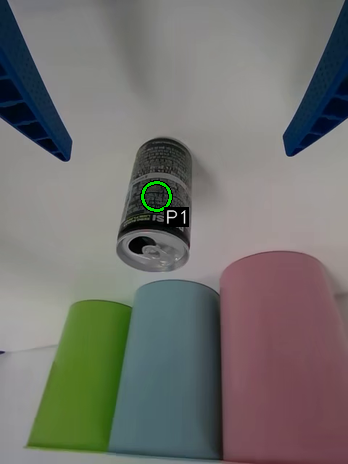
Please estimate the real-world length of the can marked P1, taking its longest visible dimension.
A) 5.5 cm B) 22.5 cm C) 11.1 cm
C
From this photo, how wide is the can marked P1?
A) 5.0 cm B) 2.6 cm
A
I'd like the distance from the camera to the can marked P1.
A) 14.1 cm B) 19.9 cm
B
